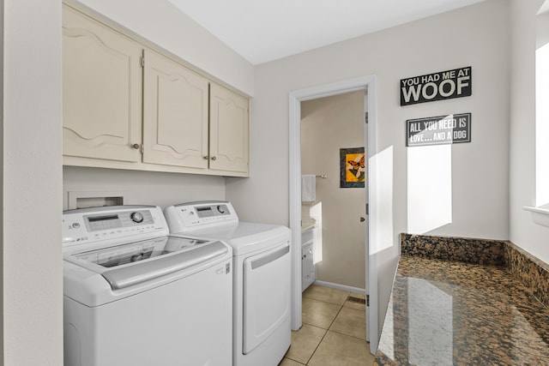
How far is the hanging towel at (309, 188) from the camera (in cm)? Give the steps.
Edge pixels: (308, 174), (308, 202)
Real size: about 34.0 cm
Size in the image = 202 - 174 = 28 px
Focal length: about 260 px
Depth = focal length * real size / size in the image = 260 * 34.0 / 28 = 315.7 cm
